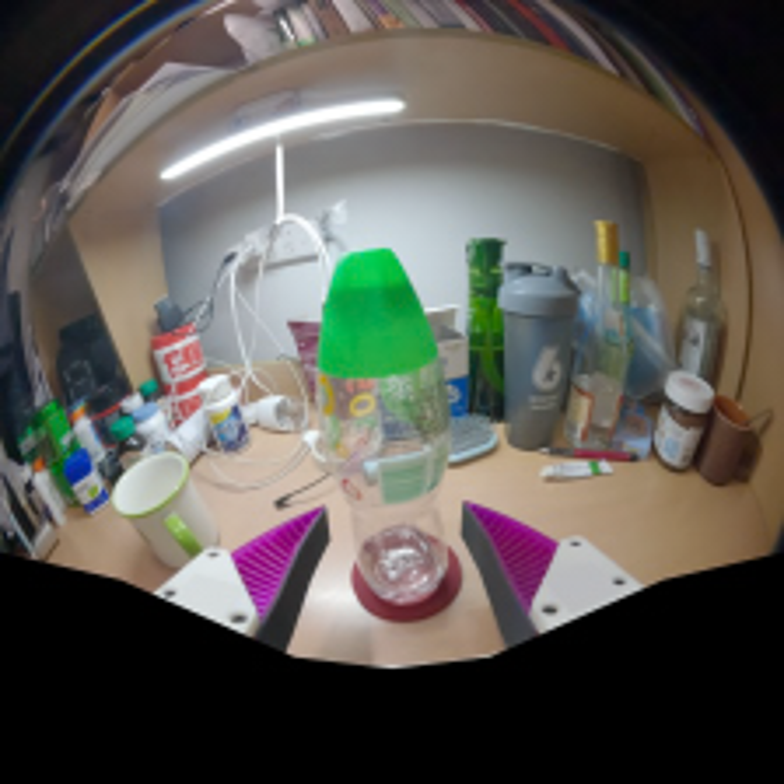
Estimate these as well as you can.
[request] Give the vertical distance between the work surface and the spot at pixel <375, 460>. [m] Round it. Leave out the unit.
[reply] 0.16
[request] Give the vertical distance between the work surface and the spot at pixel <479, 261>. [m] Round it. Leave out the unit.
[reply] 0.22
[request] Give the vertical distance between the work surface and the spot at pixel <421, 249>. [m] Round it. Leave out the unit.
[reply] 0.24
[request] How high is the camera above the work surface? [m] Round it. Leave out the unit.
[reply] 0.23
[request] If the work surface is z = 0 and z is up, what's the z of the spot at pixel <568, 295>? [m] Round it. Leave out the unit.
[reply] 0.19
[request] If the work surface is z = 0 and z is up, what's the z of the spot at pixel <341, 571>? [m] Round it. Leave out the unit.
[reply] 0.00
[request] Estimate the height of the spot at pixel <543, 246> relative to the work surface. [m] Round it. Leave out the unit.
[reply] 0.25
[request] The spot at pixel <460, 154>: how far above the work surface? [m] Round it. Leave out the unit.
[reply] 0.44
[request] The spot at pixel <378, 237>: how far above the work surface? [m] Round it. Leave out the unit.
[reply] 0.27
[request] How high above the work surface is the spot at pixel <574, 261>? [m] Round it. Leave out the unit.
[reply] 0.22
